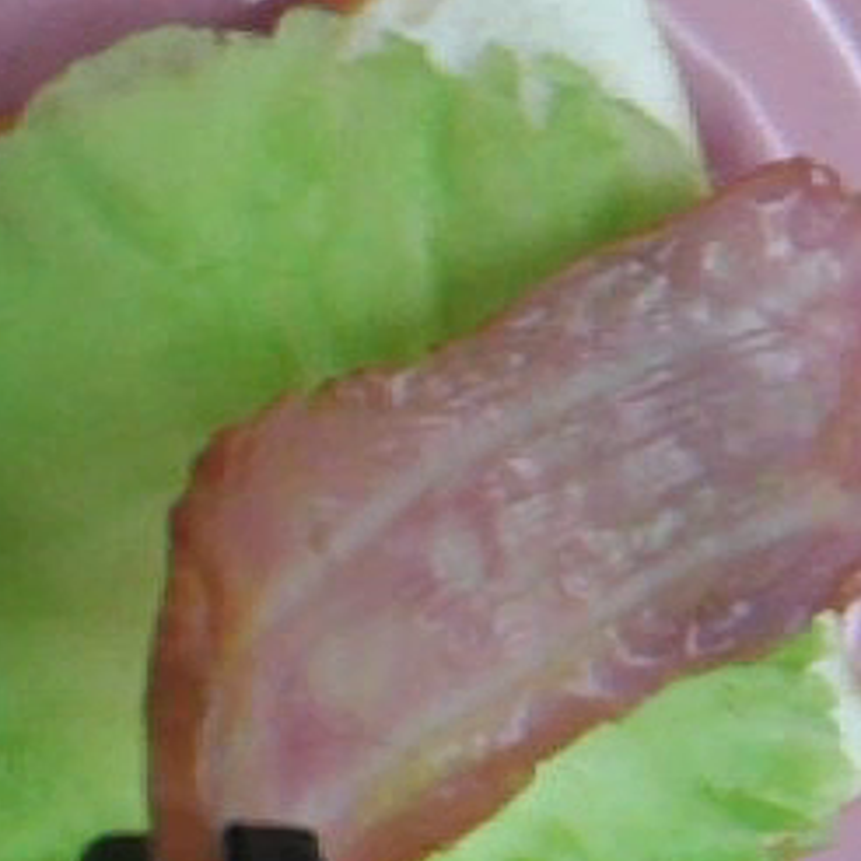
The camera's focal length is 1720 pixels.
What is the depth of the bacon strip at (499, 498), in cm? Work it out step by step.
True span: about 3.6 cm
Endpoints: (430, 359), (609, 716)
Apparent span = sqrt((609 - 430)^2 + (716 - 359)^2) = 399 px
Distance = focal length * true span / apparent span = 1720 * 3.6 / 399 = 15.5 cm
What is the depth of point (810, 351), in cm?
15.8
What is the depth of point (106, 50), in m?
0.160
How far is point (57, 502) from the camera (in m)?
0.158
